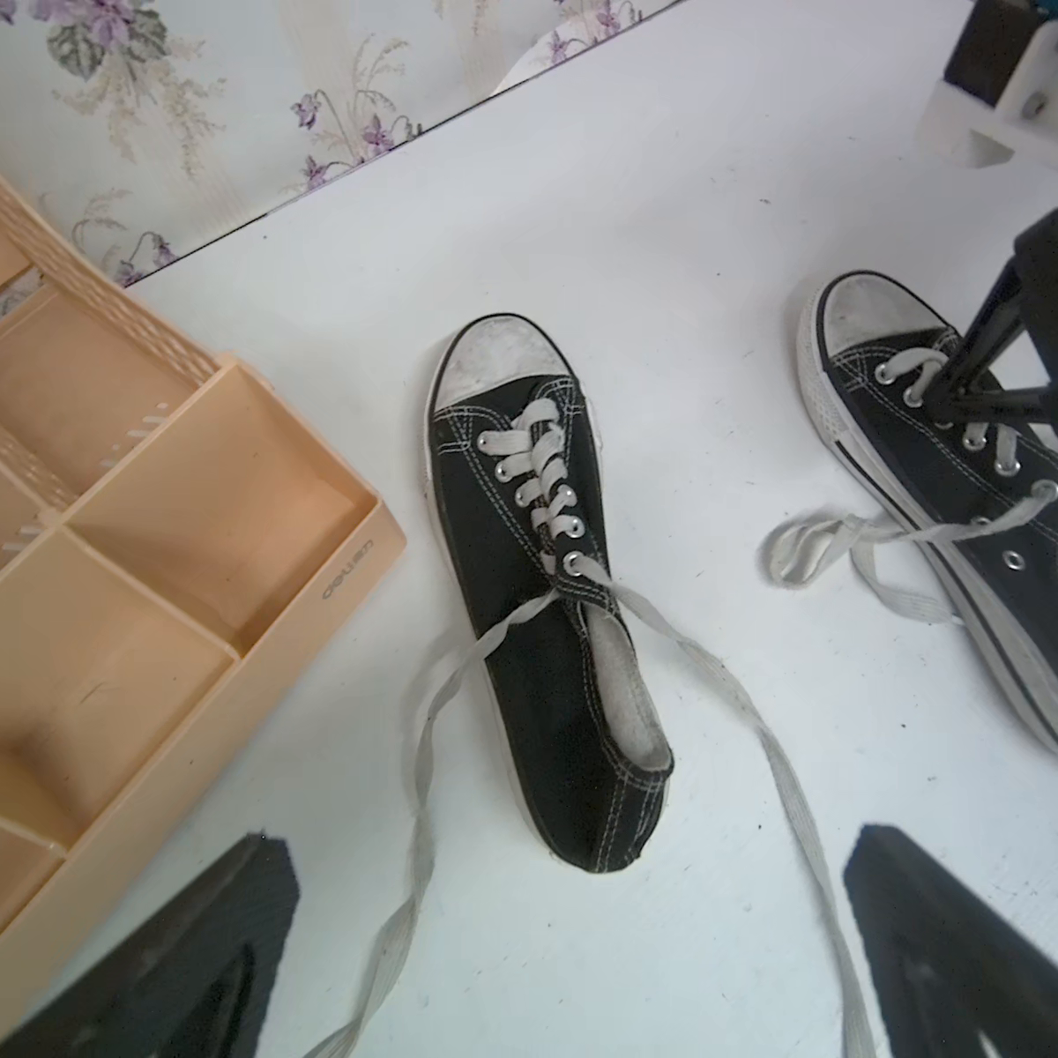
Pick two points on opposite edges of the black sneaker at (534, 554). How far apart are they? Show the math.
True size ≈ 24.3 cm
Endpoints: (477, 320), (611, 870)
Size in pixels = sqrt((611 - 477)^2 + (870 - 320)^2) = 566 px
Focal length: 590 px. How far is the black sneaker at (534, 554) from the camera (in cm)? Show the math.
Depth = focal length * true size / size in pixels = 590 * 24.3 / 566 = 25.3 cm
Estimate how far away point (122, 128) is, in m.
0.35
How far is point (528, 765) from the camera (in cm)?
23.2
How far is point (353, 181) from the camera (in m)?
0.42
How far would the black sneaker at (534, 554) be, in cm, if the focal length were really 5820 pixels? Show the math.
Depth = focal length * true size / size in pixels = 5820 * 24.3 / 566 = 249.9 cm
